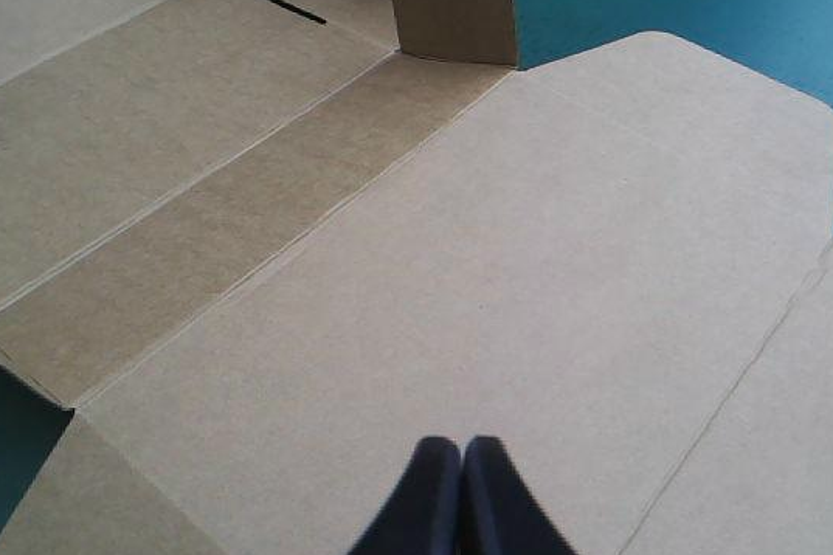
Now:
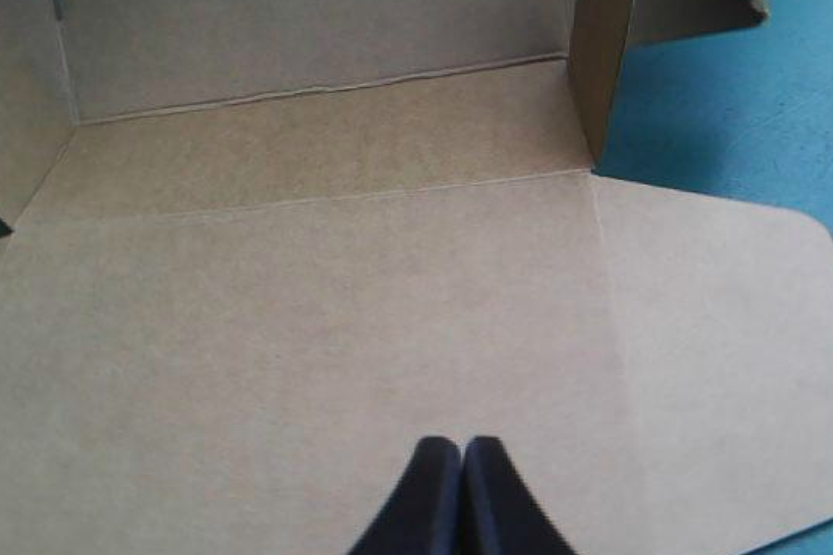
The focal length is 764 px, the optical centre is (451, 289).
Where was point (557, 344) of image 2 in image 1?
[558, 346]
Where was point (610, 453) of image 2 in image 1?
[612, 454]
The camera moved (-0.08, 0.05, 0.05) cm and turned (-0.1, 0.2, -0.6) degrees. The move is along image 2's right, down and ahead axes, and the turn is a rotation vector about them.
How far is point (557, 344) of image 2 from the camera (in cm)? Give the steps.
Same point in image 1: (558, 346)
Lens distortion: small
With the camera's turn undone = (558, 346) rotated by (0.1, -0.2, 0.6) degrees = (555, 346)
Parallax in x = 555 − 557 = -2 px, too small to triangulate
Estimated depth ≈ 31.7 cm
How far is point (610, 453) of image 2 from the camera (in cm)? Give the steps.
Same point in image 1: (612, 454)
Lens distortion: small
With the camera's turn undone = (612, 454) rotated by (0.1, -0.2, 0.6) degrees = (607, 454)
Parallax in x = 607 − 610 = -3 px, too small to triangulate
Estimated depth ≈ 28.4 cm
